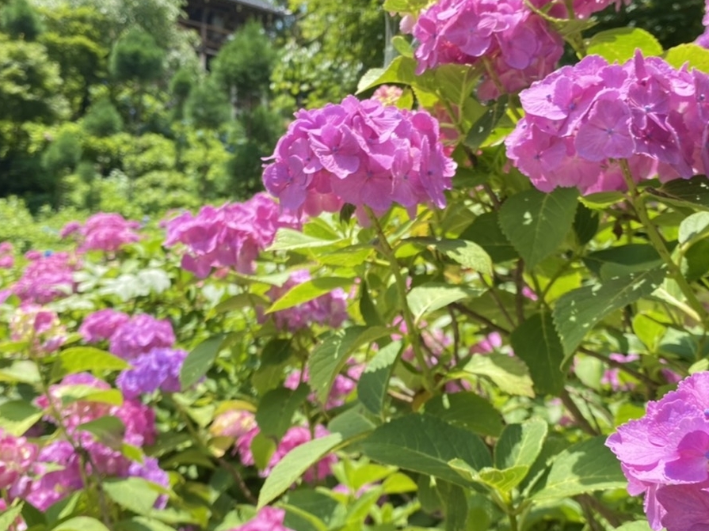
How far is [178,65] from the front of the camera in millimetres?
24186

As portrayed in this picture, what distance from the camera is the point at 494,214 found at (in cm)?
118

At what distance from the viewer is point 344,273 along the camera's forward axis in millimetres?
1243

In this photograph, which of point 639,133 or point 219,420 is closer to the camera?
point 639,133

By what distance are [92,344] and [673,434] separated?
7.01ft

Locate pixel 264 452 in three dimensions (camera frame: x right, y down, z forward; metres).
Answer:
(-0.23, 0.48, 1.77)

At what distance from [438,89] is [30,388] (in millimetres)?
1757

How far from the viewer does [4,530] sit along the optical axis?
1.27 meters

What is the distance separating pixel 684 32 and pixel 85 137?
1471cm

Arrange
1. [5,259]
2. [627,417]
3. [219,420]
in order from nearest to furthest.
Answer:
[627,417] < [219,420] < [5,259]

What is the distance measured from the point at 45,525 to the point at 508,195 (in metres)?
1.13

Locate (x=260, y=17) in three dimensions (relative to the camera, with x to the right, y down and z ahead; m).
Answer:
(-4.25, -11.27, 32.27)

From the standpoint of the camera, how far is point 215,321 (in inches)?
101

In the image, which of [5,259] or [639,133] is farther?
[5,259]

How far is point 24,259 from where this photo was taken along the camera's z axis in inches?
167

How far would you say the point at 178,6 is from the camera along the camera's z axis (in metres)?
25.8

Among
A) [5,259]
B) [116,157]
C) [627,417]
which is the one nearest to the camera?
[627,417]

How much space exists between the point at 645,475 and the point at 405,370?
2.82ft

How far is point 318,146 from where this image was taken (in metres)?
0.99

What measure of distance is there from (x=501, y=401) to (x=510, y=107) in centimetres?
105

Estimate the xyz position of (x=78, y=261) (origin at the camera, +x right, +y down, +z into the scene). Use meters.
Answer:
(-1.25, -0.01, 3.22)

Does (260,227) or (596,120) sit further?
(260,227)

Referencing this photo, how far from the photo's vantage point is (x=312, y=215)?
1101 millimetres
